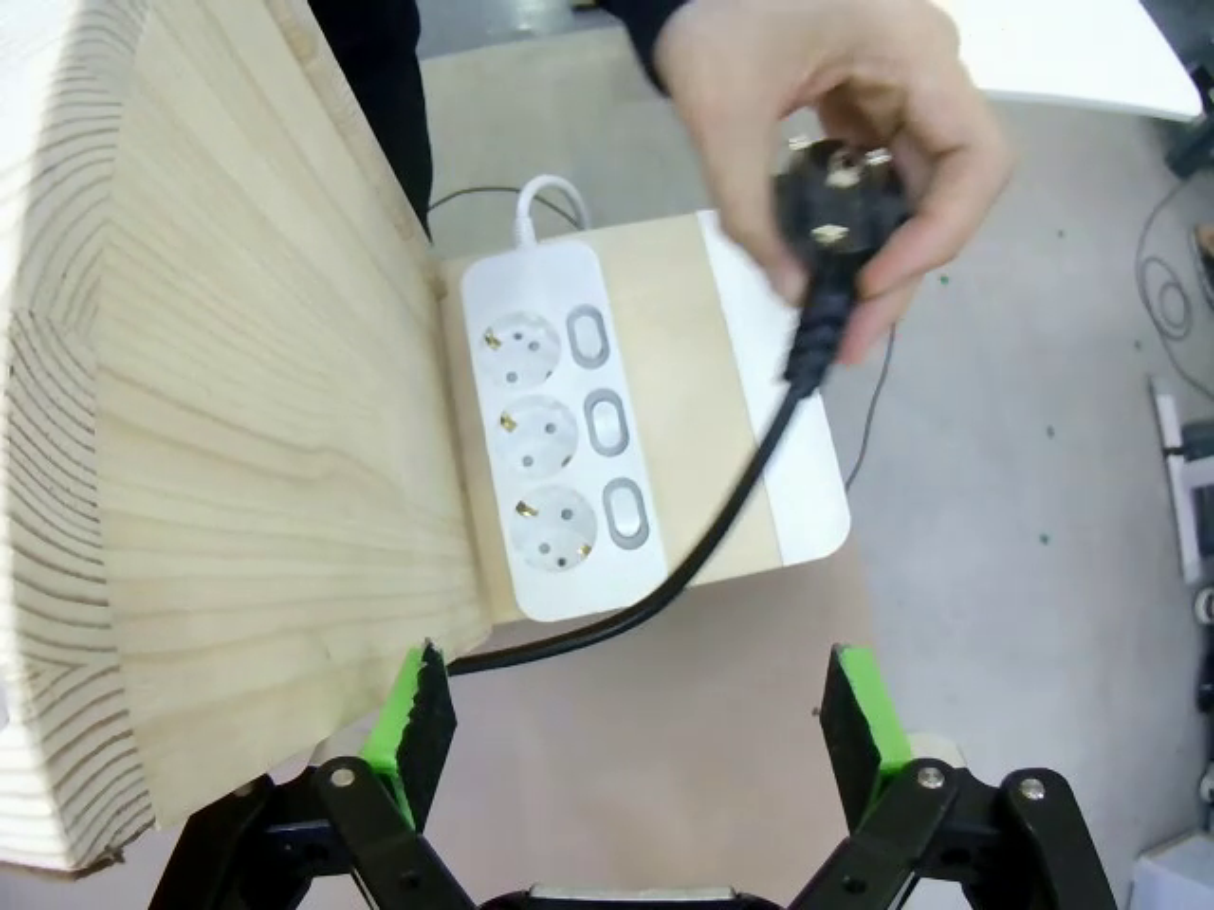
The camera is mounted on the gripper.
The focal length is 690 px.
- the power strip at column 558, row 421 actual length: 17.3 cm
- width across the power strip at column 558, row 421: 6.7 cm
